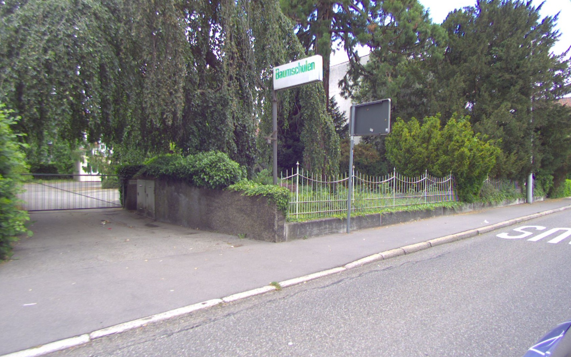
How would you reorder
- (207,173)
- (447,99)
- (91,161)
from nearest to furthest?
(207,173) < (447,99) < (91,161)

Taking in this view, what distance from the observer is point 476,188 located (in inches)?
609

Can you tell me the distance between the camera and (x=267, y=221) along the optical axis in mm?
7441

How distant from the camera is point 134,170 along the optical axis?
1211 centimetres

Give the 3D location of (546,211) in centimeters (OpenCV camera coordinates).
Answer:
(1177, 144, 1600)

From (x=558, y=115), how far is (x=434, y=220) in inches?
671

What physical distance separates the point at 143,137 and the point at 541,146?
81.3 feet

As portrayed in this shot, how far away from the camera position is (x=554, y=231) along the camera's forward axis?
1052cm

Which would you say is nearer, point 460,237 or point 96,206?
point 460,237

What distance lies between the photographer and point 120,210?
1160 centimetres

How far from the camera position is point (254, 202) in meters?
7.67

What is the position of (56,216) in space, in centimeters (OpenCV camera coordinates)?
(-681, 108, 973)

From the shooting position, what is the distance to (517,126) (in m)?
18.4

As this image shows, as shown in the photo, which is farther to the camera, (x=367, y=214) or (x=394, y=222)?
(x=394, y=222)

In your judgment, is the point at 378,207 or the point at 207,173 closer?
the point at 207,173

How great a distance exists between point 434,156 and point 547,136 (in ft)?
51.4

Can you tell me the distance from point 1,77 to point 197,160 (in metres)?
4.10

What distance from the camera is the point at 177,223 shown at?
9.25m

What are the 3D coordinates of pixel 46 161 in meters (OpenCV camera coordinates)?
(-29.44, -2.07, 40.17)

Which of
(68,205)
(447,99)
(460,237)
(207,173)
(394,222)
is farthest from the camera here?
(447,99)

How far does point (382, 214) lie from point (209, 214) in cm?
510

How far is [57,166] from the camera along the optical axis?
41.0 m

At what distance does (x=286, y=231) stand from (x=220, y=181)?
77.7 inches
